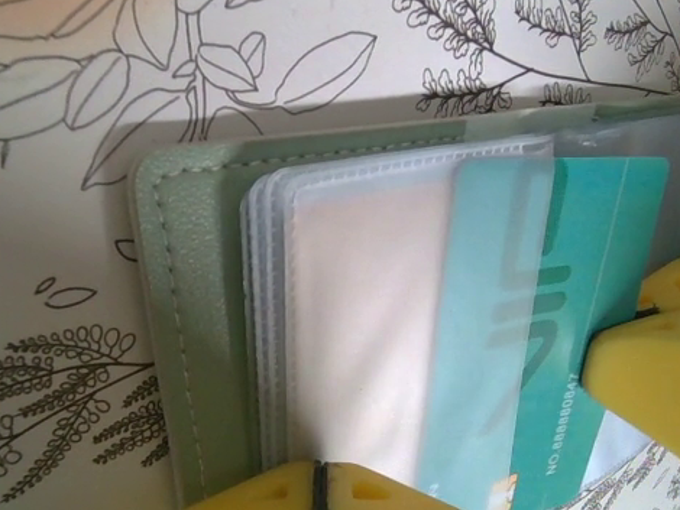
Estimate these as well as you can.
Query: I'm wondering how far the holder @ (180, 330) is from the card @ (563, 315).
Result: about 0.080 metres
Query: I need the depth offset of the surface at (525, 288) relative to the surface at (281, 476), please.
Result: about 0.028 metres
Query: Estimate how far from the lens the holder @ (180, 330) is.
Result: about 0.078 metres
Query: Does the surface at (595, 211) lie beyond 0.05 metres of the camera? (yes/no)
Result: yes
